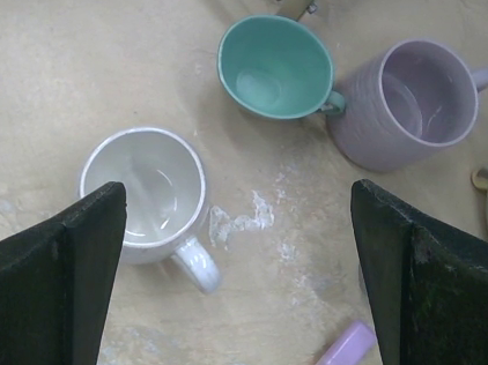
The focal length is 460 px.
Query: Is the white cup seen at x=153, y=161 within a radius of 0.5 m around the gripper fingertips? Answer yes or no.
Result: Yes.
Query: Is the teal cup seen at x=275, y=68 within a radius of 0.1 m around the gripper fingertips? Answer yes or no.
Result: No.
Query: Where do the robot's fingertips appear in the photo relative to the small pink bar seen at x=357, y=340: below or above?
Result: Above.
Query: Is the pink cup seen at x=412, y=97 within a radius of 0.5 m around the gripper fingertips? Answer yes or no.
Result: Yes.
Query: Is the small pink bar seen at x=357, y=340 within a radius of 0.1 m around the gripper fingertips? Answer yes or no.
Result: No.
